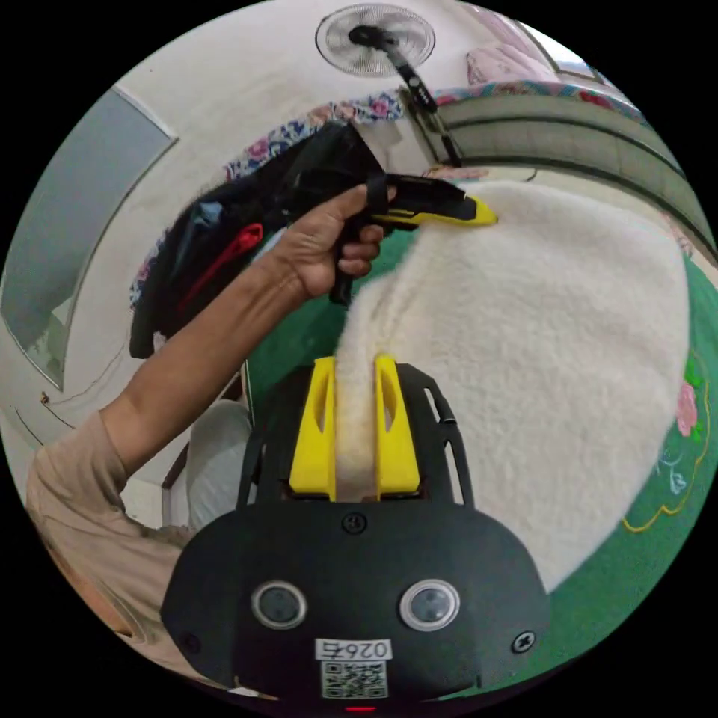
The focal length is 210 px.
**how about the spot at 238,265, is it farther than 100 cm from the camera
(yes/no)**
No.

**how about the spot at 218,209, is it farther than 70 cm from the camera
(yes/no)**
No.

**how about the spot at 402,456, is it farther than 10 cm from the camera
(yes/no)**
No.

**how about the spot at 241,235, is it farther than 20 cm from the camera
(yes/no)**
Yes.

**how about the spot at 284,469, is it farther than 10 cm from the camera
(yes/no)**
No.

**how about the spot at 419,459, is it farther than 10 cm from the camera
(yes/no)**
No.

